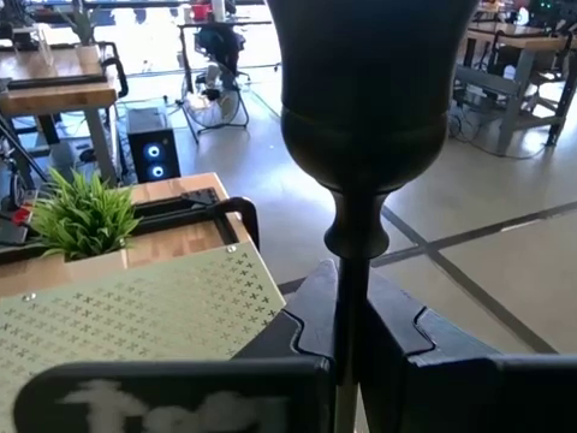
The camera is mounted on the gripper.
Q: Which one is more in the foreground, point (392, 250) or point (119, 297)?
A: point (119, 297)
Q: Which one is more in the foreground, point (147, 128) or point (60, 182)?
A: point (60, 182)
Q: Which one is more in the foreground, point (521, 292) or point (351, 100)?
A: point (351, 100)
Q: How far away does point (249, 156) sit from the point where this was shot?
A: about 3.11m
Q: How much is the distance from point (119, 297) to point (351, 100)?
A: about 0.32m
